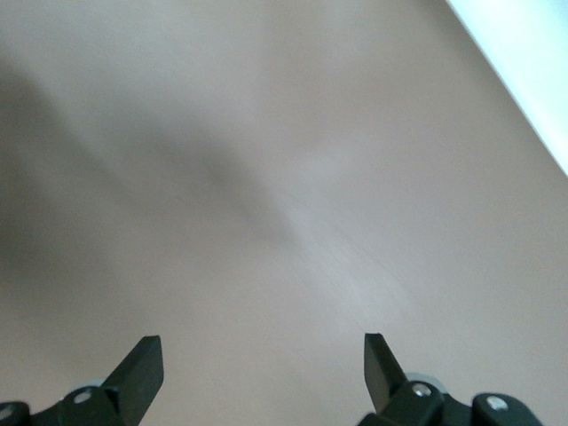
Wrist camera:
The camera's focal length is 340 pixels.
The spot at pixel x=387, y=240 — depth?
approx. 360 mm
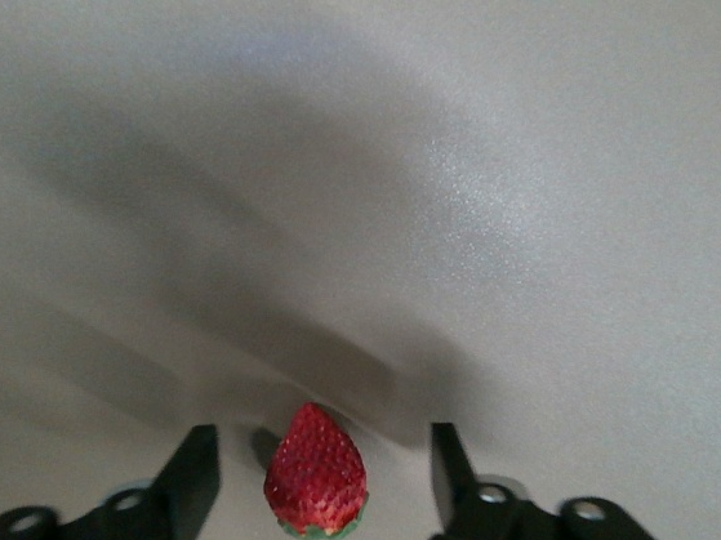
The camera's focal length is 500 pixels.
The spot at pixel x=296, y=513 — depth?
approx. 132 mm
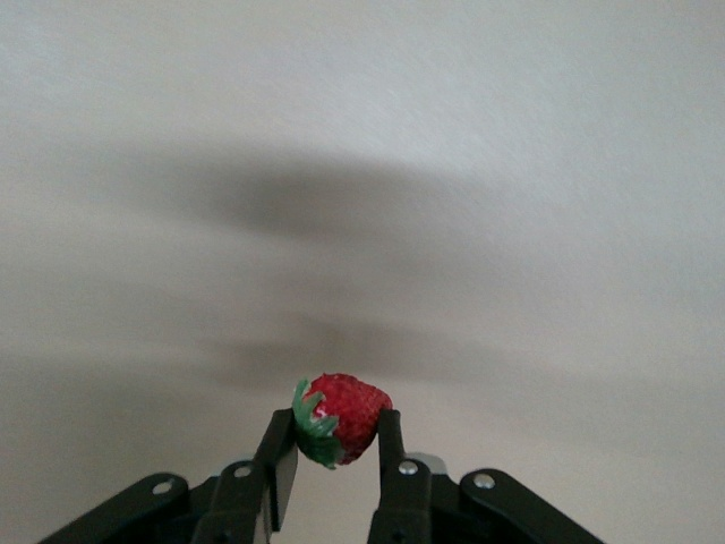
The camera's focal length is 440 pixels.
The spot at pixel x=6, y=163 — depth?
approx. 205 mm
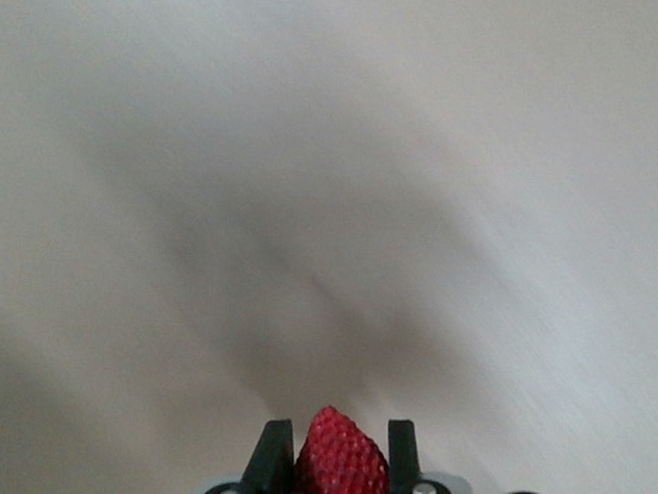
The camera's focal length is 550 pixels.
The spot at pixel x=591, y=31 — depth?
approx. 182 mm
